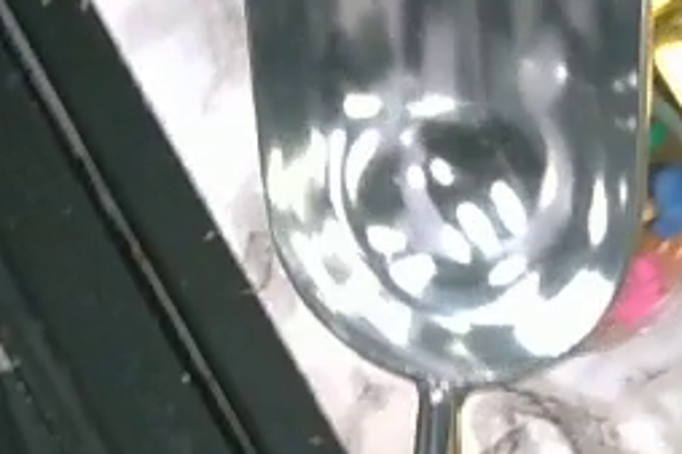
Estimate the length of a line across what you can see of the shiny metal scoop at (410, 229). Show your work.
True size ≈ 5.5 cm
Endpoints: (272, 229), (637, 229)
Size in pixels = 637 − 272 = 365 px
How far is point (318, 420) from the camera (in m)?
0.383
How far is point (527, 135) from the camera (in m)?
0.152
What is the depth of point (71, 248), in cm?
39.7
